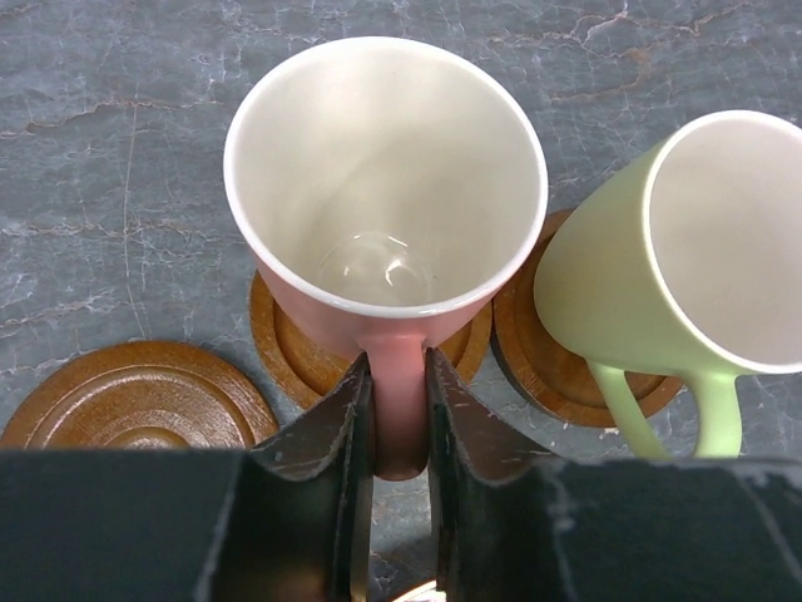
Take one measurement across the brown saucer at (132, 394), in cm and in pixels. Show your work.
Actual span ≈ 8.7 cm
Edge pixels: (30, 395), (258, 395)
Span in pixels = 258 - 30 = 228 px
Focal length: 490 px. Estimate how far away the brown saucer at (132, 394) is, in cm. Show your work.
Distance = focal length * actual span / span in pixels = 490 * 8.7 / 228 = 18.7 cm
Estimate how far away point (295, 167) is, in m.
0.15
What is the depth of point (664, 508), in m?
0.03
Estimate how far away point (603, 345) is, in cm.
18.2
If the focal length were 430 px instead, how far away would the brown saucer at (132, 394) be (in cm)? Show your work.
Distance = focal length * actual span / span in pixels = 430 * 8.7 / 228 = 16.4 cm
